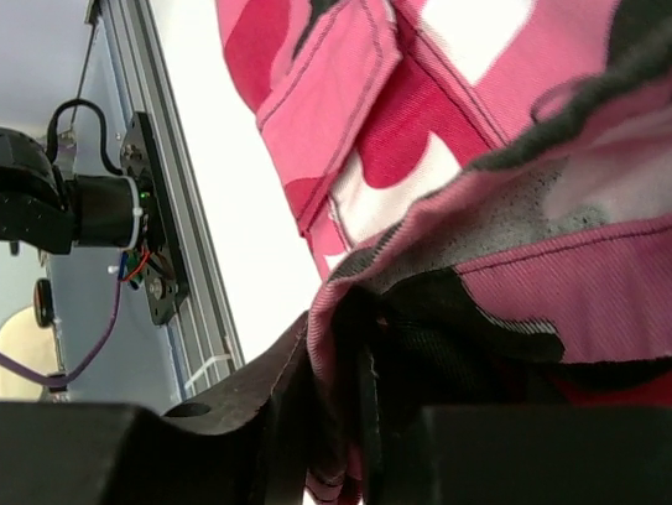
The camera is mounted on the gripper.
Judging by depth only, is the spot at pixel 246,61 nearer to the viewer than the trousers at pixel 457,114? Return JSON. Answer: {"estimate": false}
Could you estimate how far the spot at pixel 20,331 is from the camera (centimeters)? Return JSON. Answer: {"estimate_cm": 139.5}
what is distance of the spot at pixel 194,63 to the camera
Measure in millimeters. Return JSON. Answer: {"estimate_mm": 378}
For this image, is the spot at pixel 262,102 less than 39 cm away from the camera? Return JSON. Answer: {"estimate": true}
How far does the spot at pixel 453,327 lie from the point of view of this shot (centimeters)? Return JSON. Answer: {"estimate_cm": 11.4}
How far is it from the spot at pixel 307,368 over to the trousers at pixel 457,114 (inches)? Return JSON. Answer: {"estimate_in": 4.1}
